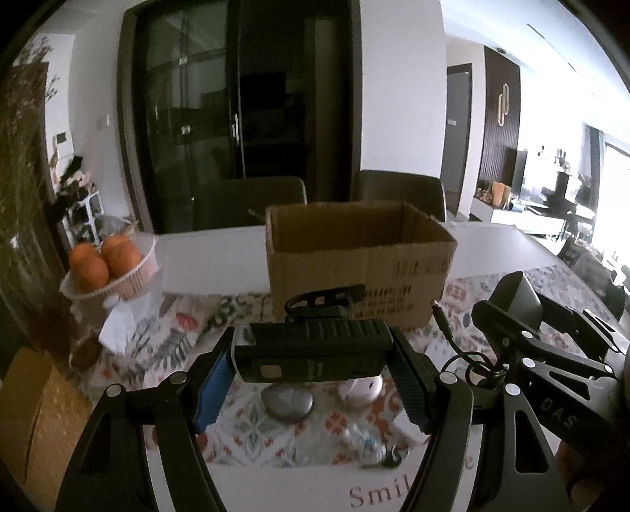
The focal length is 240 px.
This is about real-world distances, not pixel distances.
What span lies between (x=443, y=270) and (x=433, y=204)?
0.695 meters

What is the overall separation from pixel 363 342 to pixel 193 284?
436mm

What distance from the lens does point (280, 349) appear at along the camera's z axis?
0.097 m

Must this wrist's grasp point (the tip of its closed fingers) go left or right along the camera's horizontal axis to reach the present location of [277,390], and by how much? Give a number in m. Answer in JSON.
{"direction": "left", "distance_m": 0.038}

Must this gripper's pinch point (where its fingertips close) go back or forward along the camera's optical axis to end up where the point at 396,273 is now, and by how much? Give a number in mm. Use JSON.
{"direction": "forward", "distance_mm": 128}

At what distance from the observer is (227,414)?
9.29 inches

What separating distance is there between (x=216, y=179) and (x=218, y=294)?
51.07 inches

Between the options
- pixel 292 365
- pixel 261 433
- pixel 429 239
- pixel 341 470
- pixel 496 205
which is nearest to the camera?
pixel 292 365

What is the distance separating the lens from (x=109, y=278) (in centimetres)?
33.5

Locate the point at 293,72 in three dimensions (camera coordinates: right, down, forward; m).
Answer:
(-0.118, -1.254, 1.182)

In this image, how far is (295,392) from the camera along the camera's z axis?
24.1cm

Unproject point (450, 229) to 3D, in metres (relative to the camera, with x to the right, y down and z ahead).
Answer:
(0.429, -0.118, 0.659)

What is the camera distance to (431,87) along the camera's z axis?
1.097 meters

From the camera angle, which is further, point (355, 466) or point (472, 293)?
point (472, 293)

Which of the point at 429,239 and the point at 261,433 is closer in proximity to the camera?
the point at 261,433

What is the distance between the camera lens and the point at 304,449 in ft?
0.675

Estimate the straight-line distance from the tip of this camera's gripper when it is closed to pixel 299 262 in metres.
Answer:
0.115

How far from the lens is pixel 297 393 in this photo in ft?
0.789

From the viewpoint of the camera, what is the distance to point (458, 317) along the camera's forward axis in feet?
1.186

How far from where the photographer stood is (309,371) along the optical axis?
0.103m

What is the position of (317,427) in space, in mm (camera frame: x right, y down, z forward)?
(6, 179, 228)

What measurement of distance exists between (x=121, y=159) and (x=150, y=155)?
22.4 centimetres

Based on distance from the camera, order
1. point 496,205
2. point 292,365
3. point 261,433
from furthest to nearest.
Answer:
point 496,205 > point 261,433 > point 292,365

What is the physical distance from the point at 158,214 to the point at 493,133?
3.470 meters

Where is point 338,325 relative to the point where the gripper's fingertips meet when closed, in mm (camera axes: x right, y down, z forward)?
(12, -9, -24)

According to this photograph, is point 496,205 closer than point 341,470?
No

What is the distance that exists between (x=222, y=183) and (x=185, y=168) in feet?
3.240
